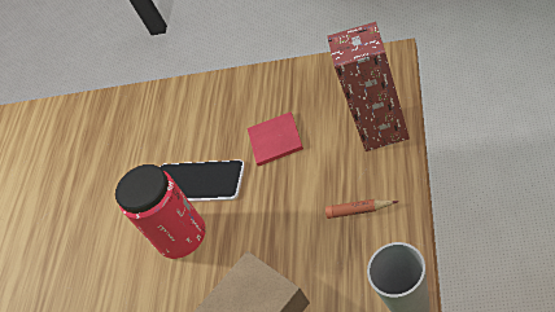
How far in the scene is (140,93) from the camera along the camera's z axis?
1.341m

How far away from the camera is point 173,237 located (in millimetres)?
1058

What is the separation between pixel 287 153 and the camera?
1152mm

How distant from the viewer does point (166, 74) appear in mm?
2583

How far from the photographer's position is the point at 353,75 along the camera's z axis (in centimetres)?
97.3

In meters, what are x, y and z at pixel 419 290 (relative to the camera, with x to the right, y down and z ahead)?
(0.168, 0.159, 0.852)

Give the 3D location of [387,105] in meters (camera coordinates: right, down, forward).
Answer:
(0.159, -0.073, 1.031)

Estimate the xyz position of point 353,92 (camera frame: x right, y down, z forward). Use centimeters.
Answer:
(10.6, -8.9, 100.0)

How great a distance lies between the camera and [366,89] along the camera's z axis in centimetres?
99.9

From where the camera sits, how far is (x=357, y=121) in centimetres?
105.0

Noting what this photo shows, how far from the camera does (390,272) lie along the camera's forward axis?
91.8 cm

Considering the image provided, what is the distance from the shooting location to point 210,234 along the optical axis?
1.115 m
